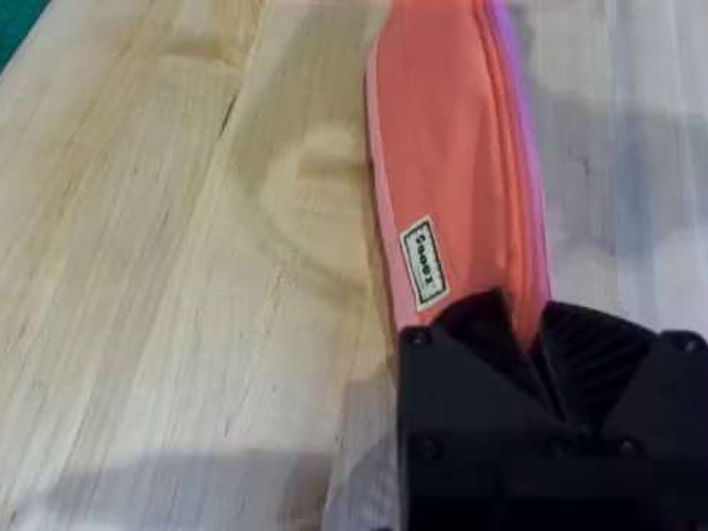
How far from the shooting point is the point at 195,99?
304 mm

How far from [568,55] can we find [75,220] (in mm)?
315

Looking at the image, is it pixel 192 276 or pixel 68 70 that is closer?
pixel 192 276

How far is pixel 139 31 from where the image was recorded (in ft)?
1.046

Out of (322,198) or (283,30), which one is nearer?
(322,198)

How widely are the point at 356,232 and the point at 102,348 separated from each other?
0.424 ft

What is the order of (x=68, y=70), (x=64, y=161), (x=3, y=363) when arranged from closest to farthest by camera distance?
1. (x=3, y=363)
2. (x=64, y=161)
3. (x=68, y=70)

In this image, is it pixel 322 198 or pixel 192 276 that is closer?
pixel 192 276

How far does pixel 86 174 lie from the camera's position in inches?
10.92

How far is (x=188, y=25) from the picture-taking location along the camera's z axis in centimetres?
32.5

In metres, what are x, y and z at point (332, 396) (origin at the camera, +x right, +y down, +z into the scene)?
(-0.009, 0.059, 0.245)

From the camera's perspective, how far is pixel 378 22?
0.345m

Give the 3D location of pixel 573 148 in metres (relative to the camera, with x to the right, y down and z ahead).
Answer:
(0.135, -0.072, 0.323)

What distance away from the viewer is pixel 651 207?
0.311 metres

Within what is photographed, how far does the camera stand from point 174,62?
313 millimetres

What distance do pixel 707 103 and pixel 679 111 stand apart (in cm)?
2.6

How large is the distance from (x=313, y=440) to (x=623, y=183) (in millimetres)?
234

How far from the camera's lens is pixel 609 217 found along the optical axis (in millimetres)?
304

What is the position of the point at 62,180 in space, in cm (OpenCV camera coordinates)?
(-14.3, -4.2, 27.5)

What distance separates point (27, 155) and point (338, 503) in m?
0.225

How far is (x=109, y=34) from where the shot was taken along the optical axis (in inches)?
12.43

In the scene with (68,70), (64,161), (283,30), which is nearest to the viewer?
(64,161)

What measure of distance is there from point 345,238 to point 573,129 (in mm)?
166
